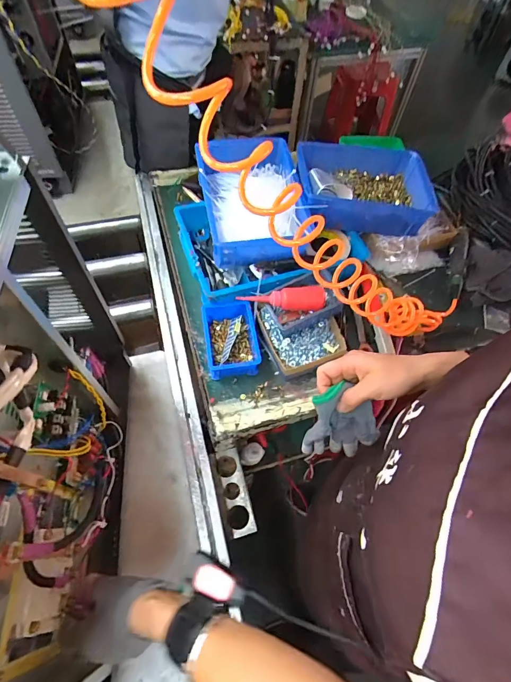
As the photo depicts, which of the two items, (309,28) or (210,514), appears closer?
(210,514)

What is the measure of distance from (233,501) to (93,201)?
860mm

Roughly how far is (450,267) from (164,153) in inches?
31.23

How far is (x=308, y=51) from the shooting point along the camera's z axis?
149.1 centimetres

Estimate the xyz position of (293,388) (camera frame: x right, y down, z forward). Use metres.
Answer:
(0.075, 0.092, 0.700)

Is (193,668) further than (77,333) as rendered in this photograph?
No

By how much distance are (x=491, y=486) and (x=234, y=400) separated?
20.45 inches

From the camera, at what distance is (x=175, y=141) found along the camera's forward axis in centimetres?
95.7

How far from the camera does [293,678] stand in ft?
0.97

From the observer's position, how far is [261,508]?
1318mm

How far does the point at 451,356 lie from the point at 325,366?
141 millimetres

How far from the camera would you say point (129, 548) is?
22.05 inches

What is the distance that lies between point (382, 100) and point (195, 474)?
2.07 meters

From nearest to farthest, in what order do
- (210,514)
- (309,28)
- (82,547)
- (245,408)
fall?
1. (82,547)
2. (210,514)
3. (245,408)
4. (309,28)

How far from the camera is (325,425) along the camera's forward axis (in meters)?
0.44

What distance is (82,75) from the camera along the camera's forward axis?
139.4cm

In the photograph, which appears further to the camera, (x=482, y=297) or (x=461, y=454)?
(x=482, y=297)

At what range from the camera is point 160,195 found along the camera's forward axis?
3.190 ft

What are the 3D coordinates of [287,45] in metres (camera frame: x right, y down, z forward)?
(0.123, -1.155, 1.404)

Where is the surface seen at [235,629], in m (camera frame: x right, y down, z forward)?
(-0.019, 0.277, 0.345)

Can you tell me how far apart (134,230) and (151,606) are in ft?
2.91

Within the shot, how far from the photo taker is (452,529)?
0.19m

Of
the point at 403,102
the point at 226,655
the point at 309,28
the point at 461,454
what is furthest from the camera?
the point at 403,102
